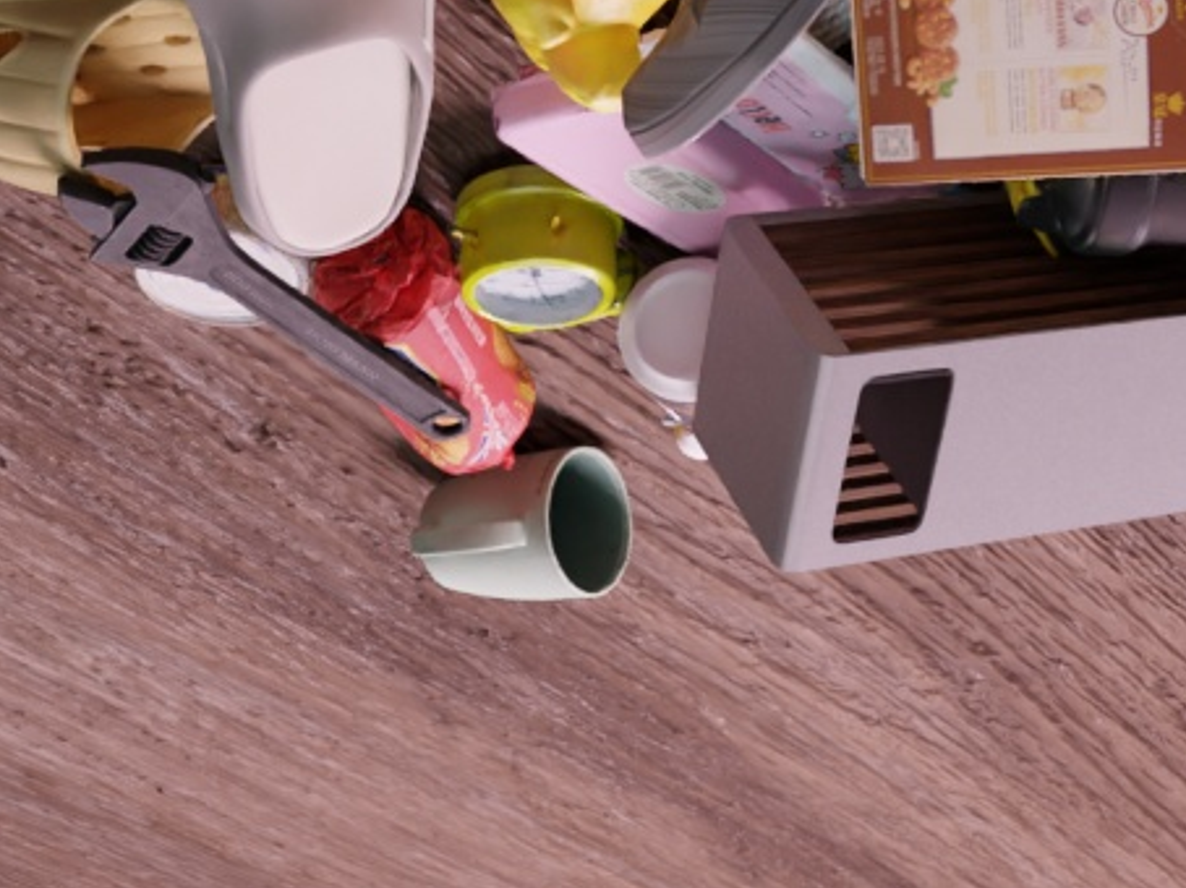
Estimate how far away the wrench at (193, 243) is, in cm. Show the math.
Opposite edges: (59, 195), (469, 415)
Actual span across the line of sight: about 21.5 cm
Apparent span = sqrt((469 - 59)^2 + (415 - 195)^2) = 465 px
Focal length: about 2400 px
Depth = focal length * actual span / apparent span = 2400 * 21.5 / 465 = 111.0 cm
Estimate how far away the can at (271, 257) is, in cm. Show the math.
Opposite edges: (215, 190), (309, 287)
Actual span across the line of sight: about 6.6 cm
Apparent span = sqrt((309 - 215)^2 + (287 - 190)^2) = 135 px
Depth = focal length * actual span / apparent span = 2400 * 6.6 / 135 = 117.3 cm
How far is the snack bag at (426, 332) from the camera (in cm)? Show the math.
Opposite edges: (368, 243), (502, 467)
Actual span across the line of sight: about 13.2 cm
Apparent span = sqrt((502 - 368)^2 + (467 - 243)^2) = 261 px
Depth = focal length * actual span / apparent span = 2400 * 13.2 / 261 = 121.4 cm
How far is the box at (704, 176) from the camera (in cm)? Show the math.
Opposite edges: (493, 132), (855, 82)
Actual span across the line of sight: about 16.5 cm
Apparent span = sqrt((855 - 493)^2 + (132 - 82)^2) = 365 px
Depth = focal length * actual span / apparent span = 2400 * 16.5 / 365 = 108.5 cm
